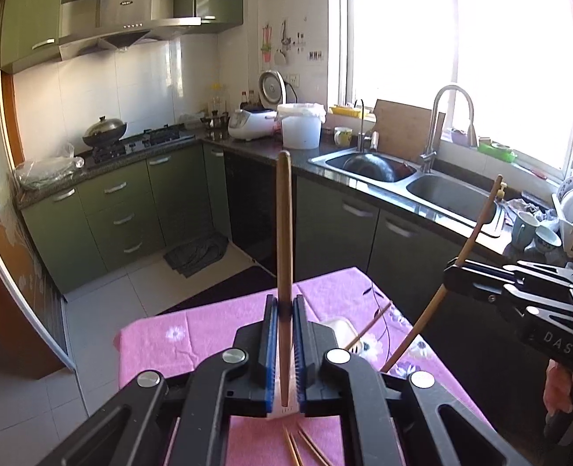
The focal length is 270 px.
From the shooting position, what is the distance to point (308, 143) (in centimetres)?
131.7

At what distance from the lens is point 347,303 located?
57.5cm

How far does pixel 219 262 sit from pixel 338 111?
1.254 meters

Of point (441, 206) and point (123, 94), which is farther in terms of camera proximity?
point (123, 94)

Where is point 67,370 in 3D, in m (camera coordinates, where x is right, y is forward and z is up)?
(-1.200, 0.974, -0.746)

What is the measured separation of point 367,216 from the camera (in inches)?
36.28

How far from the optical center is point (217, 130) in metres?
1.783

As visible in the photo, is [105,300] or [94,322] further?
[105,300]

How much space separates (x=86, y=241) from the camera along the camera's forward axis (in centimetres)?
136.7

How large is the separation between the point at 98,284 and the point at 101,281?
0.031 meters

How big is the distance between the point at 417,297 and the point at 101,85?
2316mm

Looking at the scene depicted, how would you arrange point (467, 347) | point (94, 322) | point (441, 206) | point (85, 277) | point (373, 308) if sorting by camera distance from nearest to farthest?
point (373, 308)
point (467, 347)
point (441, 206)
point (94, 322)
point (85, 277)

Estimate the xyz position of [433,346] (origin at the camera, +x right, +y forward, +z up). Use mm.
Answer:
(566, 864, -431)

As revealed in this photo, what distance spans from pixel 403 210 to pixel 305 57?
1.260 meters

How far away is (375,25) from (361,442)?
1743 millimetres

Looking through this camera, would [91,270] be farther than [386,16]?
Yes

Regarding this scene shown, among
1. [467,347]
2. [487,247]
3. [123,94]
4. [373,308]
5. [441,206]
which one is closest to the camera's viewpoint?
[373,308]

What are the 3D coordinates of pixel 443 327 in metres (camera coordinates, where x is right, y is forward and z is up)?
(0.560, 0.804, -0.334)

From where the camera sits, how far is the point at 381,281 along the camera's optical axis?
3.217ft

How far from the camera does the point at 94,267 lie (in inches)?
57.89

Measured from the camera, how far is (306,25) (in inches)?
52.78

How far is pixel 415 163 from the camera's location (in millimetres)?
1157

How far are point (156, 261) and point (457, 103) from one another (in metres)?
2.145
